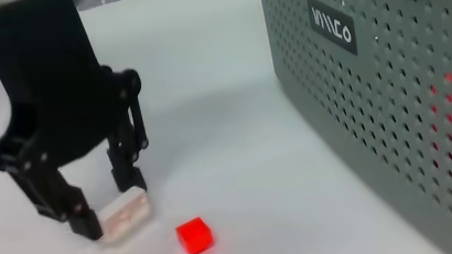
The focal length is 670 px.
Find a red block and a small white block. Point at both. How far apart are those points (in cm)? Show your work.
Red block: pixel (194, 233), depth ≈ 38.0 cm
Small white block: pixel (130, 210), depth ≈ 41.0 cm
Offset in the image plane ≈ 4.2 cm
Depth offset = 41.0 − 38.0 = 3.0 cm
Distance = √(offset in the image plane² + depth offset²) = √(4.2² + 3.0²) = 5.2 cm
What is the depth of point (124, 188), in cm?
42.7
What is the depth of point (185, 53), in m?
0.626
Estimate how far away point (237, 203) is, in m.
0.416
